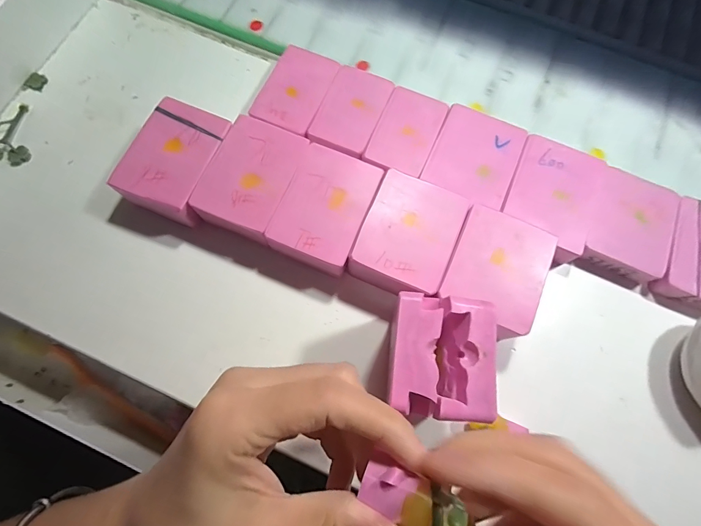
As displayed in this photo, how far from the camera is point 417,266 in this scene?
0.707 ft

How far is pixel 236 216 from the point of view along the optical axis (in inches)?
8.86

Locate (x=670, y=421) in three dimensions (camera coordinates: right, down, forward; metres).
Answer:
(0.201, 0.100, 0.229)

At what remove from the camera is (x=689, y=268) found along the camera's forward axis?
241 millimetres

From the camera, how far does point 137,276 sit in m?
0.25

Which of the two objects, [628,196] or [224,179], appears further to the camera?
[628,196]

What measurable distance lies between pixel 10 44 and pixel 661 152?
48.8 centimetres

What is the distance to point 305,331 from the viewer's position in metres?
0.23

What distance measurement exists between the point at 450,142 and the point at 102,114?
26.2cm

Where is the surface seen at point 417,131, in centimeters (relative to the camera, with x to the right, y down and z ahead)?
(4.8, -9.4, 26.0)

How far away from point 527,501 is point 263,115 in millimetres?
255

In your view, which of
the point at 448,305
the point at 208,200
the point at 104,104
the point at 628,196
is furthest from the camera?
the point at 104,104

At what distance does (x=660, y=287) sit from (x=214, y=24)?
39.0cm

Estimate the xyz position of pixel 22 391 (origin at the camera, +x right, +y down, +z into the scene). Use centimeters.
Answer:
(-25.7, 10.0, 28.5)

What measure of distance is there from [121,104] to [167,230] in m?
0.11

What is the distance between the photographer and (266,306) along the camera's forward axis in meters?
0.24

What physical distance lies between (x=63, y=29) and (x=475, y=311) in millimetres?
376

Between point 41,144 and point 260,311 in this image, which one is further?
point 41,144

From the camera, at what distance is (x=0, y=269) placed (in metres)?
0.25

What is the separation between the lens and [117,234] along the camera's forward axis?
251mm

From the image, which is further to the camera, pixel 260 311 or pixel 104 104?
pixel 104 104

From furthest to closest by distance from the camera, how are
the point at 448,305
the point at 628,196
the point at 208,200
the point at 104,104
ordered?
the point at 104,104 → the point at 628,196 → the point at 208,200 → the point at 448,305

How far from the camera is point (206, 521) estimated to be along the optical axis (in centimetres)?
12.4
